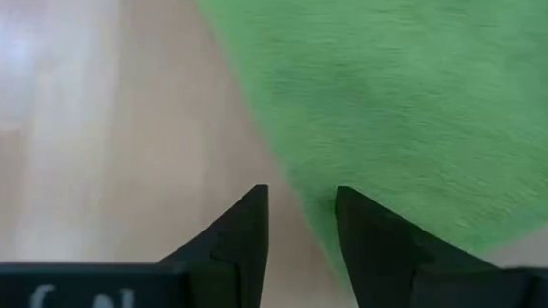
### I need to know: is the spot at (290, 241) nearer the camera than the spot at (189, 45) is? Return a boolean.
true

### I need to know: is the spot at (492, 166) nearer the camera than the spot at (267, 2) is? Return a boolean.
true

### How much distance separates the camera from the spot at (283, 7)?
~14.0 cm

### distance camera the spot at (101, 180)
~14.6 cm

### How far does the spot at (492, 166) sit from the spot at (283, 7)?
~10.6 cm

### Estimate the distance from the camera to the spot at (42, 78).
~16.0 cm

